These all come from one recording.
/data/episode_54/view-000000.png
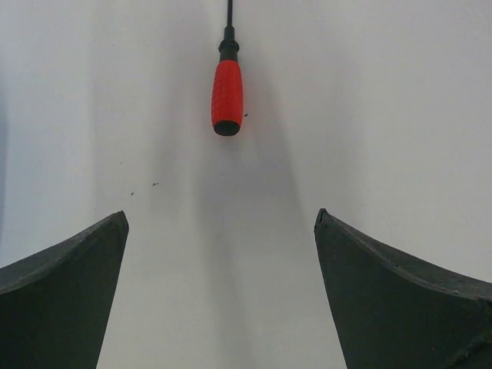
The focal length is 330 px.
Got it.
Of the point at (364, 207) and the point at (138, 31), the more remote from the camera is the point at (138, 31).
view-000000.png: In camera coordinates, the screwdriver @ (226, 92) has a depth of 228 mm.
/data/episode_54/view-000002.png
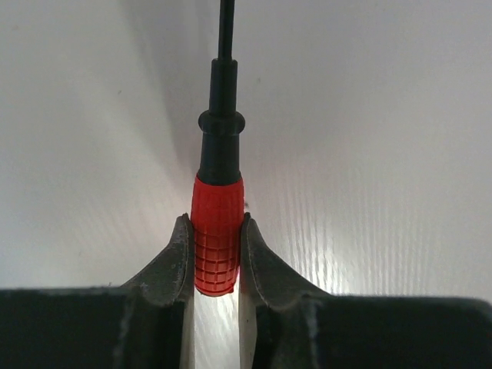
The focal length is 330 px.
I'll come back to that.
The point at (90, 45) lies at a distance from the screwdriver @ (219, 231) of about 90 mm.
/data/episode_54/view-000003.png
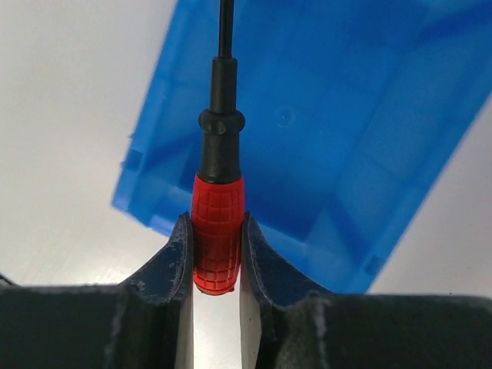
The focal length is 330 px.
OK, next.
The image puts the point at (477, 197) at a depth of 278 mm.
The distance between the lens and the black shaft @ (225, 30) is 111 mm.
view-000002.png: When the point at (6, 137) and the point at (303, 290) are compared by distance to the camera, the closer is the point at (303, 290).
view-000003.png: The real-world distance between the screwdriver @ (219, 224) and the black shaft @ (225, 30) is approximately 70 mm.
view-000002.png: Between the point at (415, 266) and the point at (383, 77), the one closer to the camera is the point at (383, 77).
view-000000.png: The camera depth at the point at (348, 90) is 242 mm.
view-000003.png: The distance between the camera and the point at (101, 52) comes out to 270 mm.
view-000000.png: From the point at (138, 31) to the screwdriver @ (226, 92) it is 126 mm.
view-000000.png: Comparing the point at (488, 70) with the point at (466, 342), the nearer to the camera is the point at (466, 342).
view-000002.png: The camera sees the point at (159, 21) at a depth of 125 mm.
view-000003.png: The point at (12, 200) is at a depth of 315 mm.
